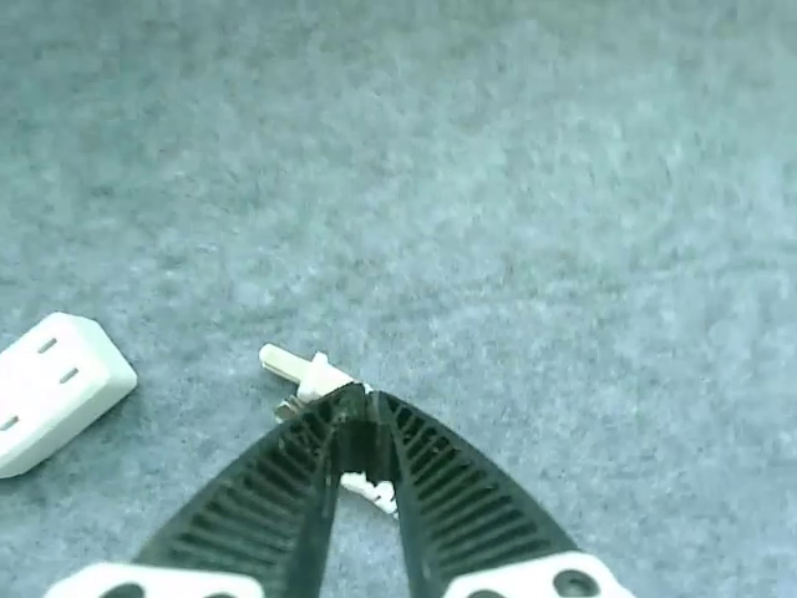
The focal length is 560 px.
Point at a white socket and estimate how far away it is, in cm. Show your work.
Location: (55, 388)
Endpoints: (8, 348), (76, 435)
Apparent size = sqrt((76 - 8)^2 + (435 - 348)^2) = 110 px
Physical size: about 3.4 cm
Depth = focal length * physical size / apparent size = 560 * 3.4 / 110 = 17.3 cm
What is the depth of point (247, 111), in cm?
20.7
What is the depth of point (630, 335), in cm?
20.0
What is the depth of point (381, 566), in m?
0.180
